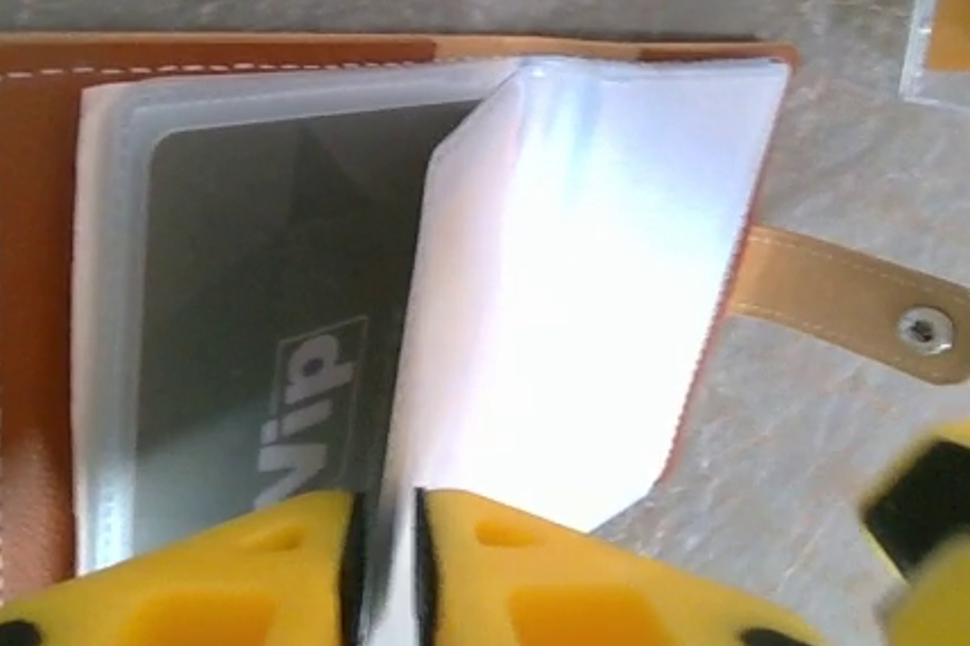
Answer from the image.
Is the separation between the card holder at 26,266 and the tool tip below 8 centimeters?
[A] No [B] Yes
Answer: B
